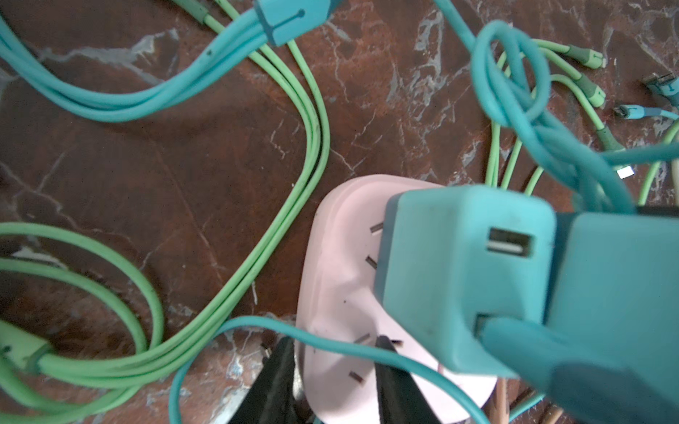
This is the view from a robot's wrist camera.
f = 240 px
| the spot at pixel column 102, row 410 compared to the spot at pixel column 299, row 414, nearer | the spot at pixel column 102, row 410 |
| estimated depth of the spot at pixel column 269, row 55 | 110 millimeters |
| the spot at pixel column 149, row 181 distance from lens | 99 millimeters |
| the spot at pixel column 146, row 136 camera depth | 99 millimeters |
